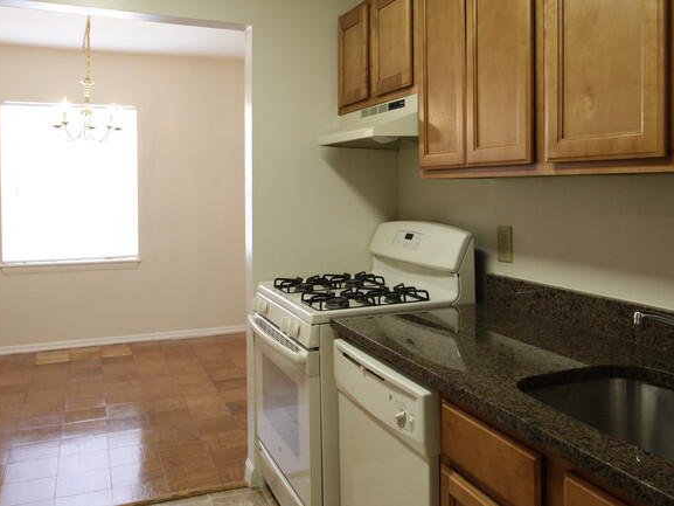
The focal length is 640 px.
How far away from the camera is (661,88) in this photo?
1.28 m

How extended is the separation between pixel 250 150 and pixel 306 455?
4.15 ft

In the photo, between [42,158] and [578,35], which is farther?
[42,158]

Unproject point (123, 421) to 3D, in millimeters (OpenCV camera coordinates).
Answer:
(-1207, 950, 3594)

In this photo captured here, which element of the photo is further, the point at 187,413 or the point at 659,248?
the point at 187,413

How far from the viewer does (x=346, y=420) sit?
2.04m

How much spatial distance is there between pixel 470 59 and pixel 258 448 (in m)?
1.82

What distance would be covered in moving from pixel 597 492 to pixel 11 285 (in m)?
5.02

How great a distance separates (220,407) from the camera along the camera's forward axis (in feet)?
12.6

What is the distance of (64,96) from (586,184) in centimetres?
447

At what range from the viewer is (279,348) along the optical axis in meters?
2.32

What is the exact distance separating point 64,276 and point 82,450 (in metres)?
2.39

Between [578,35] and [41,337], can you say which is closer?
[578,35]

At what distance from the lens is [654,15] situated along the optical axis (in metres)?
1.29

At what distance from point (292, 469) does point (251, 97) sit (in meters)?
1.49

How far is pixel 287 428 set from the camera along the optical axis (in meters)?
2.38

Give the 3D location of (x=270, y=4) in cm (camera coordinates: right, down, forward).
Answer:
(-28, -104, 267)

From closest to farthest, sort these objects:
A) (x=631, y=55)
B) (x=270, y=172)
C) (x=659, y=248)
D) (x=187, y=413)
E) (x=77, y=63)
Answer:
(x=631, y=55)
(x=659, y=248)
(x=270, y=172)
(x=187, y=413)
(x=77, y=63)

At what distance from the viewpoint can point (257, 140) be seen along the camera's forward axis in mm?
2686

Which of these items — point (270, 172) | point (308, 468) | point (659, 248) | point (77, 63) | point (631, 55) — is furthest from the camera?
point (77, 63)

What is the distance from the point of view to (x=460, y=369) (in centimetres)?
149

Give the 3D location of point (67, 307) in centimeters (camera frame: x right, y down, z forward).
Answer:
(-222, 45, 524)

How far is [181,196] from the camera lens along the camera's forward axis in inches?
218
